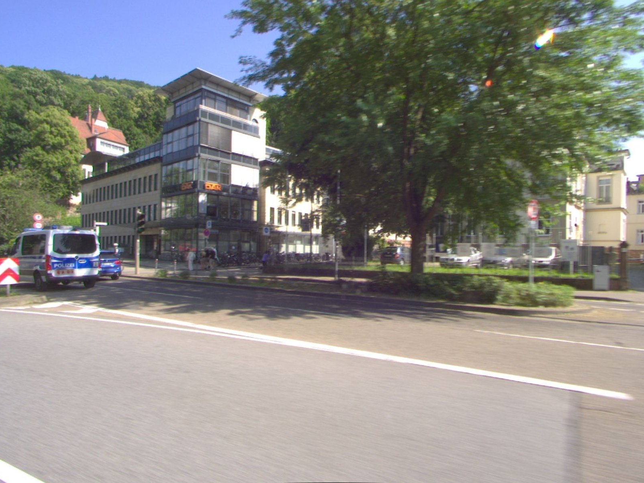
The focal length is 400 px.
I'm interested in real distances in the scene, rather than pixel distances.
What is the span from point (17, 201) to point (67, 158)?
42524 mm

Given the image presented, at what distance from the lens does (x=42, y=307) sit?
10763 mm

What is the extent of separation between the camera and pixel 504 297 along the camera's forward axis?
12050 millimetres

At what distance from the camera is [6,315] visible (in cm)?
940

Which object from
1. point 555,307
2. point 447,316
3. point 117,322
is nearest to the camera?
point 117,322

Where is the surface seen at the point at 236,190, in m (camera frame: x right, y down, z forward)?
(-8.93, -5.07, 41.65)

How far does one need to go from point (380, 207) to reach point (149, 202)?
3848 centimetres

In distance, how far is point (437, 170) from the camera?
11906mm

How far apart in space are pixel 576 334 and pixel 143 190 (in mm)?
48470

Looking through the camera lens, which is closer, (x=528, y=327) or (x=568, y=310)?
(x=528, y=327)

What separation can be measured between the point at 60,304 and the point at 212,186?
29020 mm

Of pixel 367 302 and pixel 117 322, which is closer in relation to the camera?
pixel 117 322

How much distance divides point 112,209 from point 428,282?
51956 millimetres

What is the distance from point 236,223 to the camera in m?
41.5

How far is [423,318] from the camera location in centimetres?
962

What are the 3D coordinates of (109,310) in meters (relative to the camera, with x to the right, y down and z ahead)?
(-5.46, 1.72, 10.28)

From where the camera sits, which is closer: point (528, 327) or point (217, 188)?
point (528, 327)

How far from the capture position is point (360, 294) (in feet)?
46.0

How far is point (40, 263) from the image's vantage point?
15474 millimetres

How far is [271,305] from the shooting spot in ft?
38.7

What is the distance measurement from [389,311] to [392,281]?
275cm

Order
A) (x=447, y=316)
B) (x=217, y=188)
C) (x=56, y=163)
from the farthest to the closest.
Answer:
(x=56, y=163) → (x=217, y=188) → (x=447, y=316)

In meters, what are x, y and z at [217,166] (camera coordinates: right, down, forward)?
(-10.83, -7.50, 41.69)
